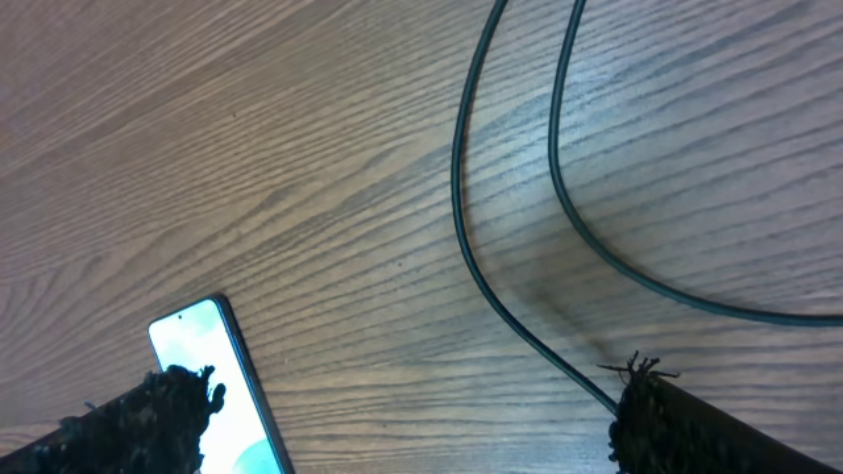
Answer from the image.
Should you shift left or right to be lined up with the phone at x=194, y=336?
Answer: Left
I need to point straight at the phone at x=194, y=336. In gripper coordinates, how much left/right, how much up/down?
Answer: 15.5 centimetres left / 11.4 centimetres down
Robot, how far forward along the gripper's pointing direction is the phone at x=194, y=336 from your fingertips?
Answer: 16.4 centimetres
